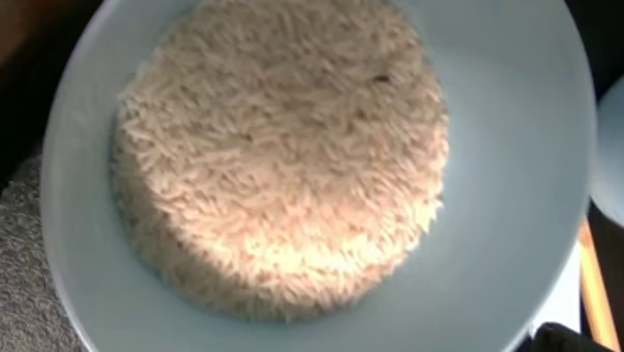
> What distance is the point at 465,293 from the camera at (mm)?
The camera is 147 millimetres from the point at 465,293.
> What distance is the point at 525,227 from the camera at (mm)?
The camera is 141 millimetres from the point at 525,227.
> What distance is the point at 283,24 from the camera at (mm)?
The camera is 134 millimetres from the point at 283,24.
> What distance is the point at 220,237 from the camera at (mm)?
The camera is 138 millimetres from the point at 220,237.
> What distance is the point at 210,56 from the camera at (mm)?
The camera is 130 millimetres from the point at 210,56.
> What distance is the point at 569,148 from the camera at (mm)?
The camera is 132 millimetres from the point at 569,148.
